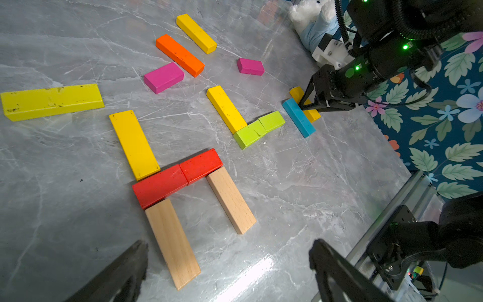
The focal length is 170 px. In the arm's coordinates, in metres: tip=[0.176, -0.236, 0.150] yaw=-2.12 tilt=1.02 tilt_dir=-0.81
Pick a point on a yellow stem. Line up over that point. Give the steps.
Yellow stem: at (134, 145)
Spot straight below the gripper: (191, 249)
Error right in the image: about -0.087 m
Error up in the image: about 0.111 m
Image right, in the arm's axes = (cos(yaw), sin(yaw)) = (cos(-2.12), sin(-2.12)) = (-0.522, -0.853)
Image up, in the arm's axes = (-sin(yaw), cos(yaw)) = (0.853, -0.522)
Move = error right * image right + error up * image up = -0.087 * (-0.522, -0.853) + 0.111 * (0.853, -0.522) = (0.140, 0.016) m
New position = tip + move = (0.176, -0.236) + (0.140, 0.016) = (0.316, -0.220) m
Distance to move = sqrt(0.140^2 + 0.016^2) = 0.141 m
Already lined up (within 0.02 m)? 0.141 >= 0.02, so no
